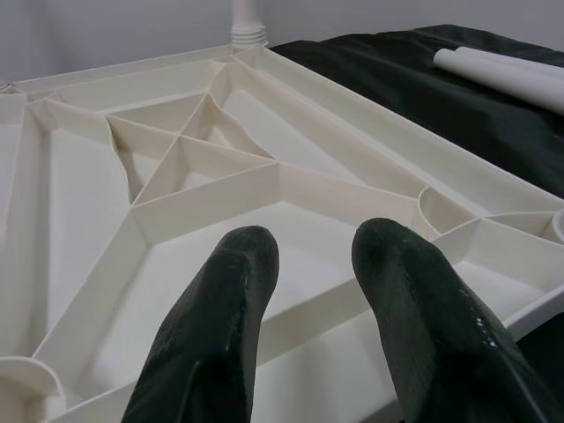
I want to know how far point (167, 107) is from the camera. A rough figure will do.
It's 14 inches away.
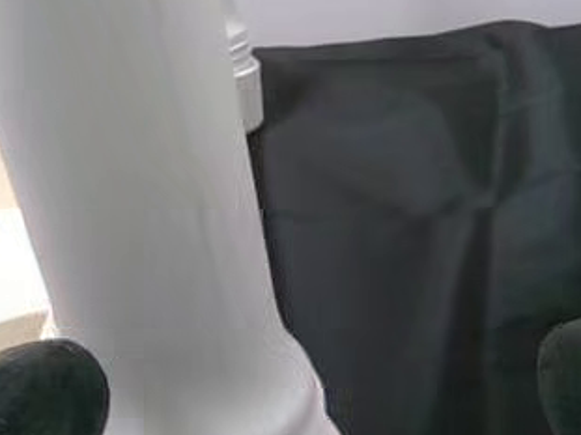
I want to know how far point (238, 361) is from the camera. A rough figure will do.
It's 5 inches away.
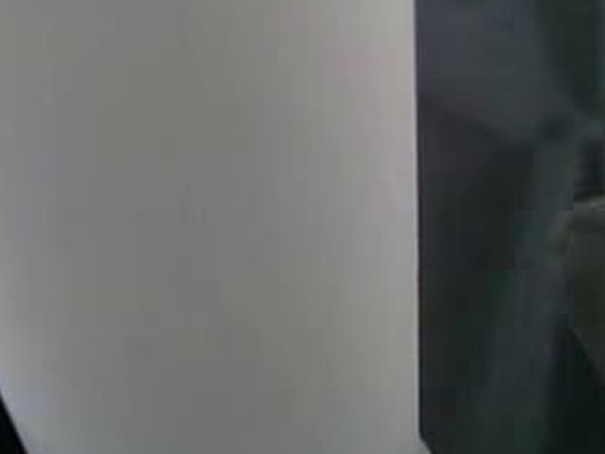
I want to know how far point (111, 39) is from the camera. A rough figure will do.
It's 2 inches away.
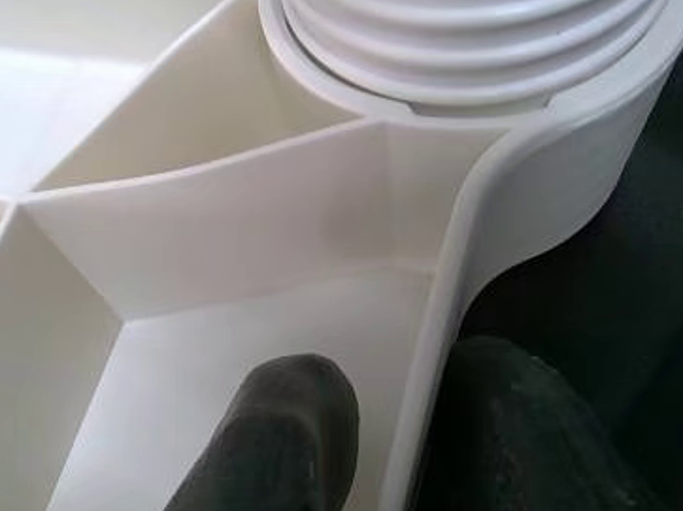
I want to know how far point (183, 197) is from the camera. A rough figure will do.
It's 4 inches away.
